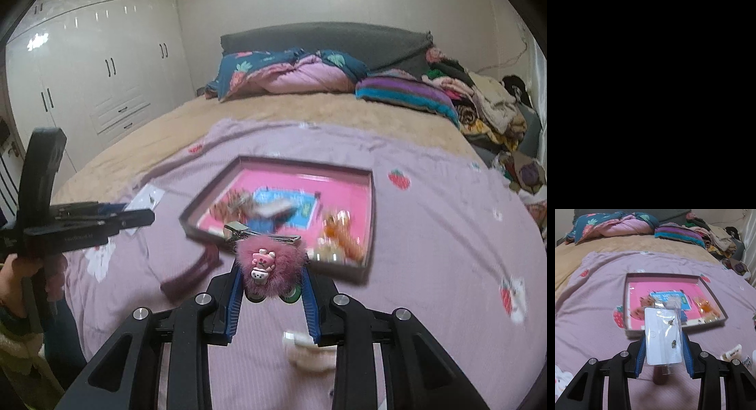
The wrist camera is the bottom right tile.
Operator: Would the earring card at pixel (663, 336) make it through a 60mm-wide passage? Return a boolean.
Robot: true
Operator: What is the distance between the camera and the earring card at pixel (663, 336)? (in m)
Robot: 0.110m
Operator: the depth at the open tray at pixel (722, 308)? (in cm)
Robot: 33.3cm
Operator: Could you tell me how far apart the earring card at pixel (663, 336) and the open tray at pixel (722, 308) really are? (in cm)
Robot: 30.0cm
